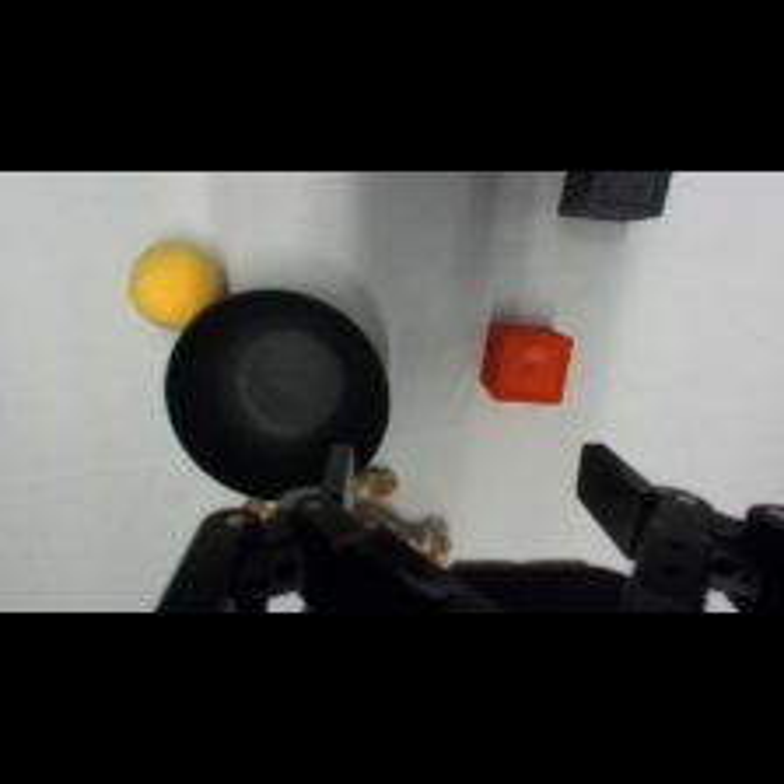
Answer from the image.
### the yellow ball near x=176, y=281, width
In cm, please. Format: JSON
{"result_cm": 6.5}

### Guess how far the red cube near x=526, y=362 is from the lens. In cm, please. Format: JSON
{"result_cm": 33.4}

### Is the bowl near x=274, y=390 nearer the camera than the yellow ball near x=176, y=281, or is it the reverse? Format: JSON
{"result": "yellow ball"}

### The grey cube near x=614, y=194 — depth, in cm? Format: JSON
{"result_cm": 29.3}

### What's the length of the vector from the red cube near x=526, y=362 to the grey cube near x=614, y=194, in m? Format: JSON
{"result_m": 0.130}

